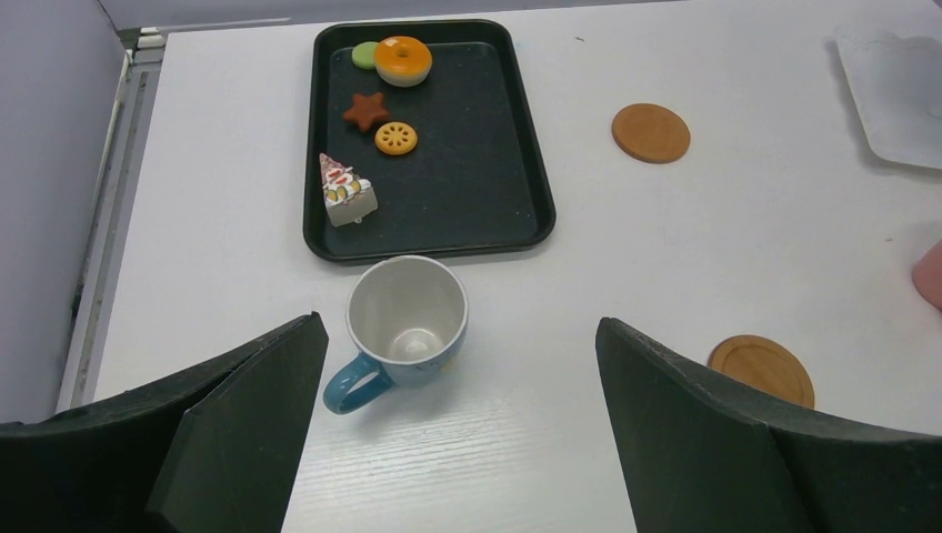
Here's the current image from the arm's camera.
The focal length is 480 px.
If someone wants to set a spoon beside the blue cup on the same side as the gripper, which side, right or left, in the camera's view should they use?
right
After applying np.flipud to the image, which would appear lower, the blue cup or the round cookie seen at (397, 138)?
the round cookie
